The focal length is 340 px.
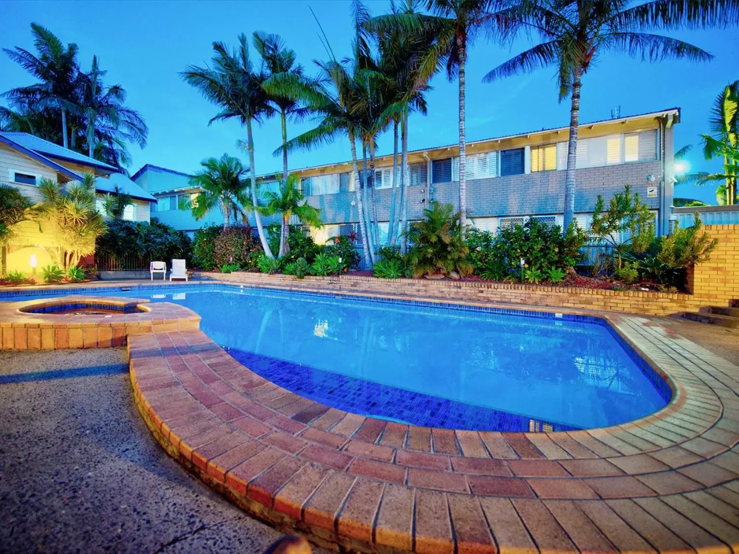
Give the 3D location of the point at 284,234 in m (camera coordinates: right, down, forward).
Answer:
(-3.83, -1.87, 14.93)

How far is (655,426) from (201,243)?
61.8ft

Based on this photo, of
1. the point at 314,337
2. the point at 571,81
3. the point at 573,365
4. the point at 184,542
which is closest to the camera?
the point at 184,542

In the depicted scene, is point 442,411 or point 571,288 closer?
point 442,411

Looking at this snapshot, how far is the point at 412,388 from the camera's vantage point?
4.04 meters

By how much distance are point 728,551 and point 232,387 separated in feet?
9.44

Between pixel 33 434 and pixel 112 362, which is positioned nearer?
pixel 33 434

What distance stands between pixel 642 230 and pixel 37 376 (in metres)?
10.9

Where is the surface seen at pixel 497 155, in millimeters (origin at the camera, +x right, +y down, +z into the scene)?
(5221, -4997, 14247)

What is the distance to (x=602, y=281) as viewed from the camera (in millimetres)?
8863

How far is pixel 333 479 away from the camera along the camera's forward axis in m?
1.68

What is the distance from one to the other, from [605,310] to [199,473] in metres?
8.74

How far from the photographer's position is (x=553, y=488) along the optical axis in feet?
5.55

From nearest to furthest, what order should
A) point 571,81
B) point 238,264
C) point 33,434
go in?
point 33,434 < point 571,81 < point 238,264

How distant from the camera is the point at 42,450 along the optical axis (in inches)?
77.5

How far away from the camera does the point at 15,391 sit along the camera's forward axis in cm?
275

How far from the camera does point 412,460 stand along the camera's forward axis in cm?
188

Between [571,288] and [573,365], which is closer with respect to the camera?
[573,365]

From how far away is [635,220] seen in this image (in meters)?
8.46

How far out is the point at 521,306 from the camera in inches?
327

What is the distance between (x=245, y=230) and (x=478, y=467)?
16.7 metres

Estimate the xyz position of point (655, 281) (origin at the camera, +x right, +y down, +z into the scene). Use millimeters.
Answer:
(6744, 112, 8398)

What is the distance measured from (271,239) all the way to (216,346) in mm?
13241
